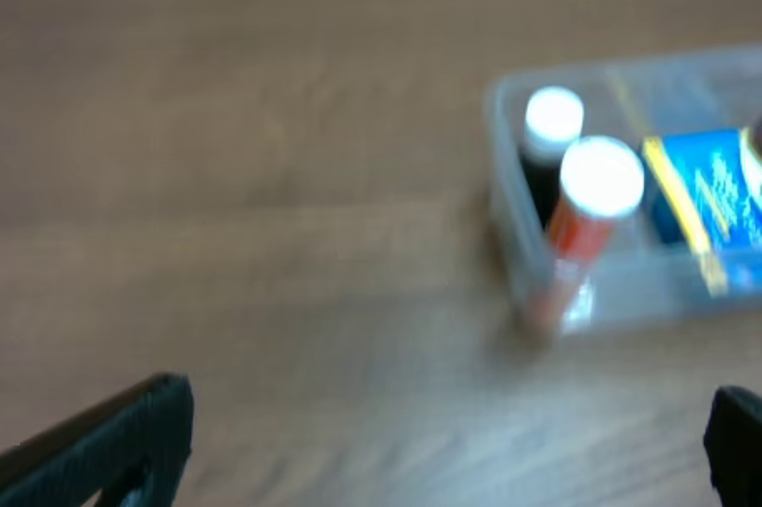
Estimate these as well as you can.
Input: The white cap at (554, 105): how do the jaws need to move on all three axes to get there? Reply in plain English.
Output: The white cap at (554, 105) is 5.4cm right, 0.2cm up and 19.8cm forward.
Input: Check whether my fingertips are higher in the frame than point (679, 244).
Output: No.
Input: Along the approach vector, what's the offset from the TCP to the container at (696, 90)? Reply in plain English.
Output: 27.6cm.
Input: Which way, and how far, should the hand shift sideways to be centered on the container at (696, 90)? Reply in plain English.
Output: 16.0cm right, roughly.
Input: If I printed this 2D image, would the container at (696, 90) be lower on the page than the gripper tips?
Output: No.
